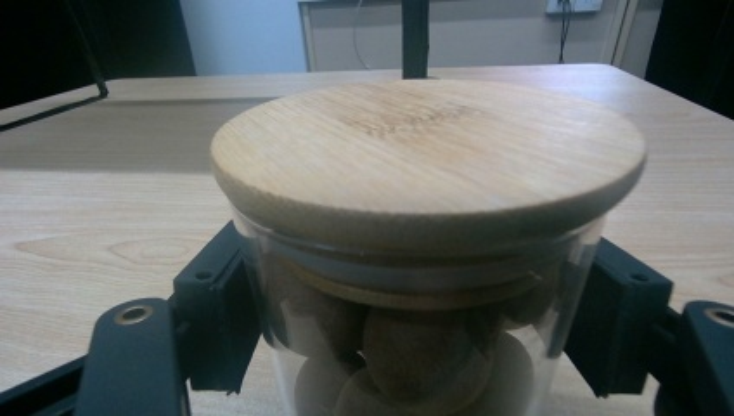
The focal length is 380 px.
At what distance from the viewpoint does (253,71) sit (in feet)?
5.591

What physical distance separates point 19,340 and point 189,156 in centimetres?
19.4

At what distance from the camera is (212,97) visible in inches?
19.75

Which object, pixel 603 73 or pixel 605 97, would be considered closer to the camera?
pixel 605 97

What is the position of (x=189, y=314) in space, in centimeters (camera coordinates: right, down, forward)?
(-3.2, 1.9, 6.8)

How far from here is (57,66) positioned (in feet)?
4.131

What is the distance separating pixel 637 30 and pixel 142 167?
1671mm

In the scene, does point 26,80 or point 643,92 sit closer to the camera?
point 643,92

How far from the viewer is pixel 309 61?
5.382ft

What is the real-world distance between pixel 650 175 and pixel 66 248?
352 millimetres

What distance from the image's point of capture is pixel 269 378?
0.425ft

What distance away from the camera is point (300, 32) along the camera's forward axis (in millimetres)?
1585

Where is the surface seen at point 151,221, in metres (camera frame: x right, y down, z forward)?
(-0.129, 0.008, 0.225)

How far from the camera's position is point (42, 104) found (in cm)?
51.5

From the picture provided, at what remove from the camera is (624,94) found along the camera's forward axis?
402mm

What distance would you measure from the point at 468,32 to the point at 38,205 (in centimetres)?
151.9

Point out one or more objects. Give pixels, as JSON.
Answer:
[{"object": "glass jar", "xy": [423, 330]}, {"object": "wooden lid", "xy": [428, 151]}]

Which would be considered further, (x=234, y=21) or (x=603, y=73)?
(x=234, y=21)
